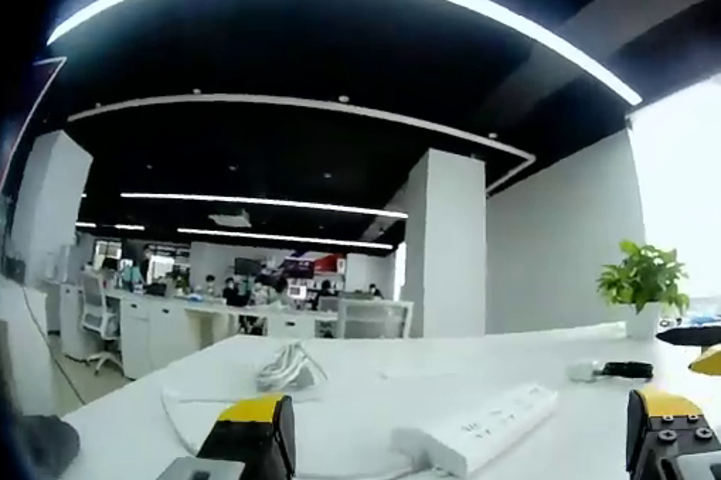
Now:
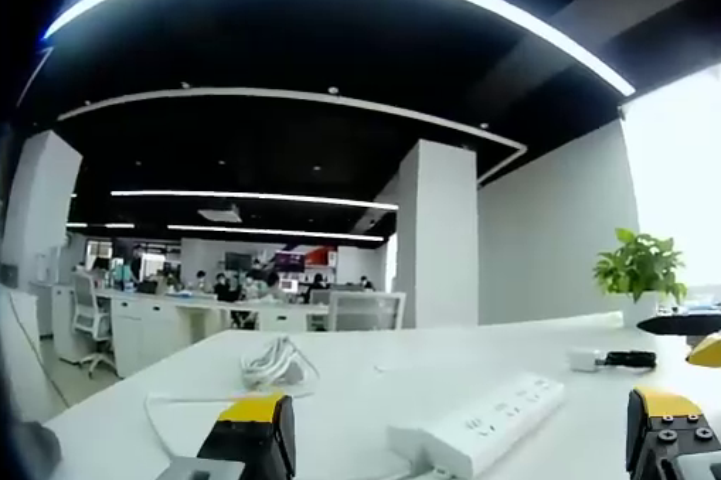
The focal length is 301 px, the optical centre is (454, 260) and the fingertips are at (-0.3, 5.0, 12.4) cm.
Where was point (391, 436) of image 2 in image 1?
[395, 437]
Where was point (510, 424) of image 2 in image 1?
[505, 428]
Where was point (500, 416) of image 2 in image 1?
[496, 421]
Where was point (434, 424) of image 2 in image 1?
[434, 427]
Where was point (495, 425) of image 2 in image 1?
[490, 429]
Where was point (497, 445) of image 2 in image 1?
[492, 447]
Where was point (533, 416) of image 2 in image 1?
[527, 422]
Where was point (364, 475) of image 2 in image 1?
[367, 470]
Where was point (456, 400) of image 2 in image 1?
[456, 405]
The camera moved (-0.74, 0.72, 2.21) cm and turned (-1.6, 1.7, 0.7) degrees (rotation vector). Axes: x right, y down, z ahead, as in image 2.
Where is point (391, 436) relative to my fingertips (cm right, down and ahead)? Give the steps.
Match in image 1: (395, 437)
Lens distortion: too large to triangulate
Depth ≈ 22.5 cm
Right of the camera ≈ -5.5 cm
Down from the camera ≈ 15.3 cm
From the fingertips = (right, down, depth) - fingertips = (-5.5, 15.3, 22.5) - (-0.3, 5.0, 12.4) = (-5.2, 10.3, 10.1) cm
Between the fingers? no
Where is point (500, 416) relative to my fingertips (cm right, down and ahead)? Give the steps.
Match in image 1: (496, 421)
Lens distortion: large, but it has little effect on this depth
Corrected for the turn = (496, 421) rotated by (1.6, -1.7, -0.7) degrees = (488, 409)
Disparity in x = 488 - 500 = -12 px
Pixels from centre = 488 - 454 = 34 px
Depth = (focal length * move right - pixels from centre * move ahead) / disparity = (301 * (-0.74) - 34 * 2.21) / (-12) = (-222.74 - 75.14) / (-12) = -297.88 / (-12) = 24.8 cm
Right of the camera ≈ 4.2 cm
Down from the camera ≈ 14.4 cm
From the fingertips = (right, down, depth) - fingertips = (4.2, 14.4, 24.8) - (-0.3, 5.0, 12.4) = (4.5, 9.4, 12.4) cm
Between the fingers? no
